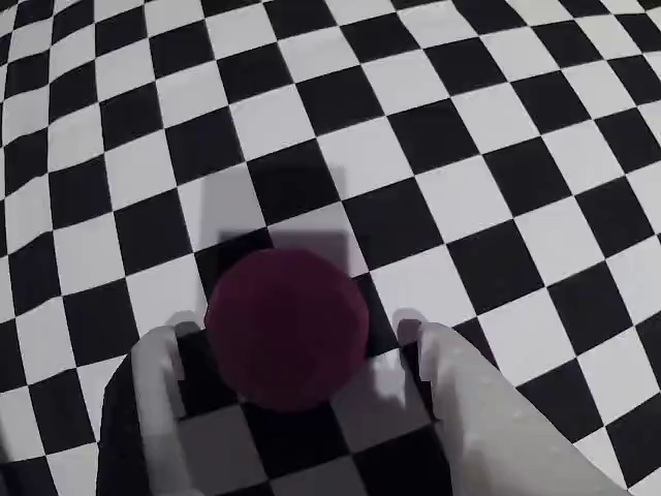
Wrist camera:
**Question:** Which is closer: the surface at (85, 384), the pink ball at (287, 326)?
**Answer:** the pink ball at (287, 326)

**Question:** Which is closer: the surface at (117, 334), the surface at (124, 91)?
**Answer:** the surface at (117, 334)

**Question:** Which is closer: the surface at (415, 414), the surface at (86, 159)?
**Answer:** the surface at (415, 414)

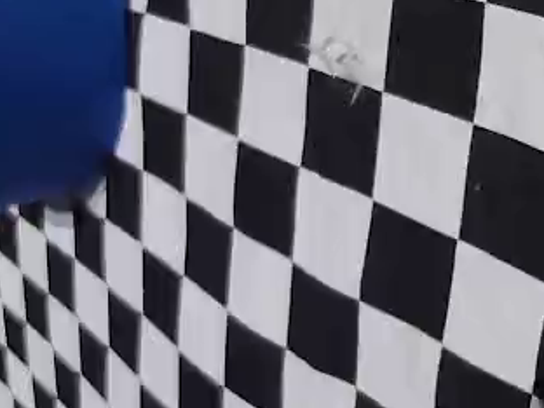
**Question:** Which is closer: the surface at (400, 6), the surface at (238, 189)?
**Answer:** the surface at (400, 6)

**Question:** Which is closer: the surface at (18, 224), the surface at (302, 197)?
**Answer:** the surface at (302, 197)

